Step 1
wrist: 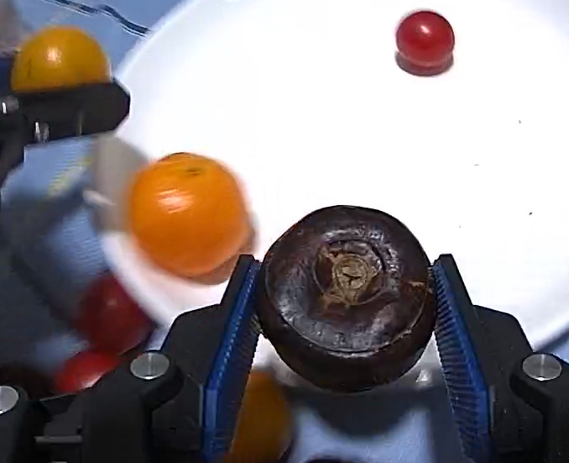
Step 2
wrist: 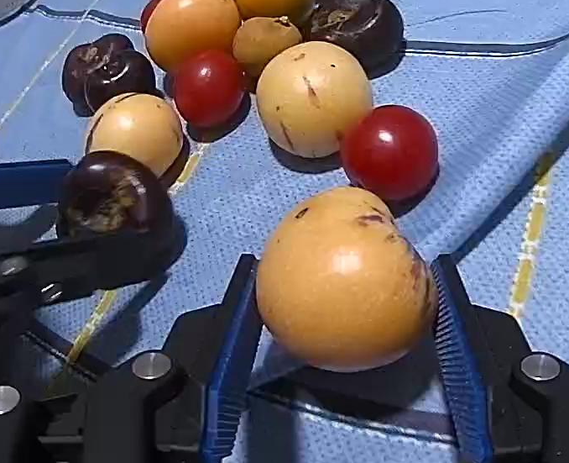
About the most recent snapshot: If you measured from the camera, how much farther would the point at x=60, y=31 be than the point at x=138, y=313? ~134 mm
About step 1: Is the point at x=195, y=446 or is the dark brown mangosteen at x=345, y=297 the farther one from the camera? The dark brown mangosteen at x=345, y=297
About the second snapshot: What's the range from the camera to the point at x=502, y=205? ~153 mm
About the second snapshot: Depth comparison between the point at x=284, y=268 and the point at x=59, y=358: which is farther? The point at x=59, y=358
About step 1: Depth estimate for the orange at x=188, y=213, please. ~179 mm
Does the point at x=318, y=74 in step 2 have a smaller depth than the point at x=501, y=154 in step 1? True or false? True
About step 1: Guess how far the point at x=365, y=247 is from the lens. ~118 mm
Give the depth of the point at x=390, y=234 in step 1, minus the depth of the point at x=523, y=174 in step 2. -26 mm
